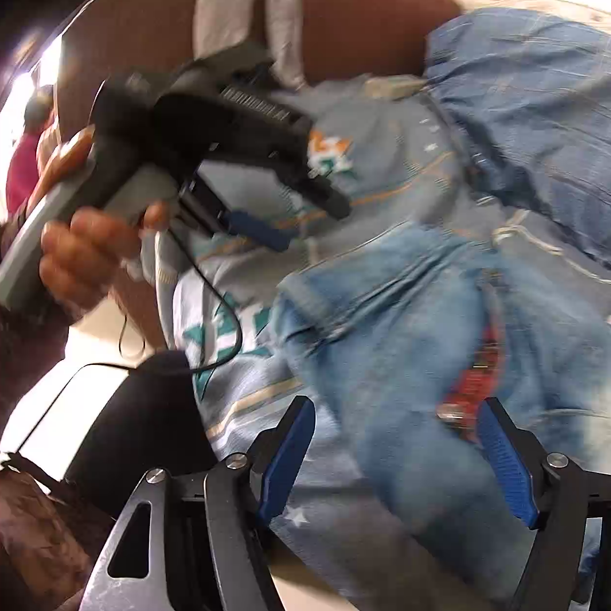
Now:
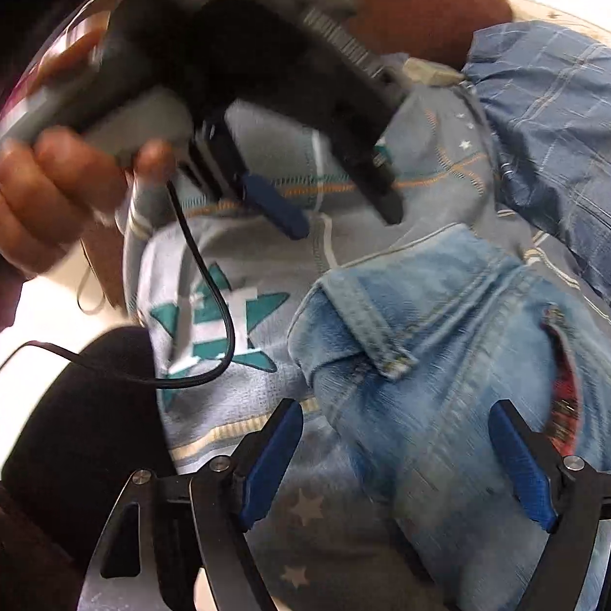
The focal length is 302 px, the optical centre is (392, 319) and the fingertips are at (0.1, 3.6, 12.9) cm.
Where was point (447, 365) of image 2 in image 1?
[381, 325]
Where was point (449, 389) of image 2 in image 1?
[381, 342]
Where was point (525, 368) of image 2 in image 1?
[456, 321]
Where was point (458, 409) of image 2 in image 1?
[391, 355]
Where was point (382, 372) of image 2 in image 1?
[324, 336]
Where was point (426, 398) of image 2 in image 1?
[362, 350]
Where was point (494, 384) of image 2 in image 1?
[425, 336]
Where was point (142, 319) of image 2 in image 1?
[178, 344]
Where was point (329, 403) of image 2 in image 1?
[295, 365]
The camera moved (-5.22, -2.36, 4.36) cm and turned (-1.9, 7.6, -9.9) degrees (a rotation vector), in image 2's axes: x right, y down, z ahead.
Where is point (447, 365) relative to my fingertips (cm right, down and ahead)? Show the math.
Match in image 1: (381, 325)
Lens distortion: small
Corrected for the turn = (381, 325) rotated by (1.9, -7.6, 9.9) degrees = (341, 310)
Parallax in x = 341 − 447 = -106 px
Pixels from centre = 341 − 392 = -51 px
Depth = (focal length × move right − pixels from centre × move ahead) / parallax = (302 × (-5.22) − (-51) × 4.36) / (-106) = (-1576.44 − (-222.36)) / (-106) = -1354.08 / (-106) = 12.8 cm
Right of the camera = (x − centre x) × depth / focal length = (447 − 392) × 12.8 / 302 = 2.3 cm
Down from the camera = (y − centre y) × depth / focal length = (365 − 319) × 12.8 / 302 = 1.9 cm
From the fingertips = (right, down, depth) − fingertips = (2.3, 1.9, 12.8) − (0.1, 3.6, 12.9) = (2.2, -1.7, -0.1) cm
If I closed now, would that point be between the fingertips? maybe
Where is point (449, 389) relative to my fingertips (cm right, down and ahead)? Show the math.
Match in image 1: (381, 342)
Lens distortion: small
Corrected for the turn = (381, 342) rotated by (1.9, -7.6, 9.9) degrees = (338, 326)
Parallax in x = 338 − 449 = -111 px
Pixels from centre = 338 − 392 = -54 px
Depth = (focal length × move right − pixels from centre × move ahead) / parallax = (302 × (-5.22) − (-54) × 4.36) / (-111) = (-1576.44 − (-235.44)) / (-111) = -1341 / (-111) = 12.1 cm
Right of the camera ≈ 2.4 cm
Down from the camera ≈ 2.9 cm
From the fingertips = (right, down, depth) − fingertips = (2.4, 2.9, 12.1) − (0.1, 3.6, 12.9) = (2.3, -0.7, -0.8) cm
If I closed now, would that point be between the fingertips? maybe
